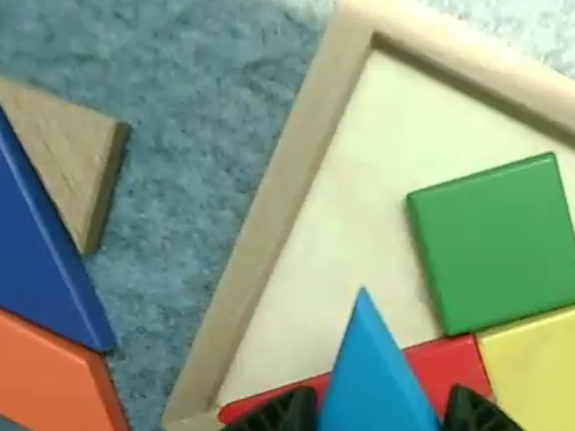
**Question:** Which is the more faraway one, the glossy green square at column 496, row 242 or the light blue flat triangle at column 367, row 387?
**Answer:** The glossy green square.

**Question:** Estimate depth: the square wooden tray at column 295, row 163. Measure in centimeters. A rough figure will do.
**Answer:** About 15 cm.

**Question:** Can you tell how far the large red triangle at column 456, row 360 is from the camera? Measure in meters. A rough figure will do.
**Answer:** About 0.15 m.

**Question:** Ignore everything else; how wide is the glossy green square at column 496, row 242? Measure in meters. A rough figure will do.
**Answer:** About 0.03 m.

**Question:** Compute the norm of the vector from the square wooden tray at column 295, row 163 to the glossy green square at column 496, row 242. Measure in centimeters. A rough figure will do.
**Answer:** About 5 cm.

